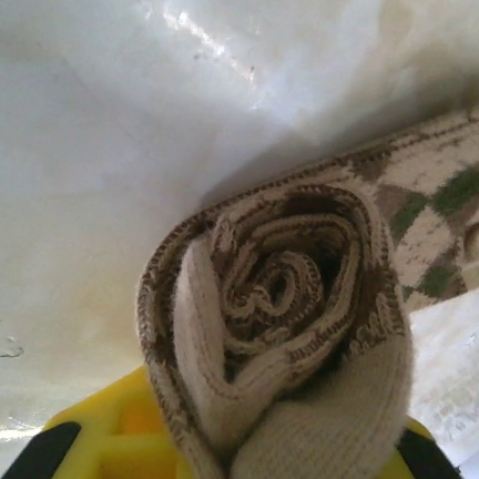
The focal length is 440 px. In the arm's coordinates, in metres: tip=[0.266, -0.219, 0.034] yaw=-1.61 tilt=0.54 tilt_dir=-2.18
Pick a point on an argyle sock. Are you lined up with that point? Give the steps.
Argyle sock: at (287, 293)
Going straight down, the gripper lands at: (194, 303)
Offset right in the image: about 0.012 m
Offset up in the image: about 0.020 m
Image right, in the arm's axes = (cos(yaw), sin(yaw)) = (cos(-1.61), sin(-1.61)) = (-0.039, -0.999)
Image up, in the arm's axes = (-sin(yaw), cos(yaw)) = (0.999, -0.039)
Move = offset right * image right + offset up * image up = 0.012 * (-0.039, -0.999) + 0.020 * (0.999, -0.039) = (0.020, -0.013) m
New position = tip + move = (0.266, -0.219) + (0.020, -0.013) = (0.286, -0.232) m
Distance to move = sqrt(0.020^2 + (-0.013)^2) = 0.024 m
Lined up (within 0.02 m)? 0.024 >= 0.02, so no
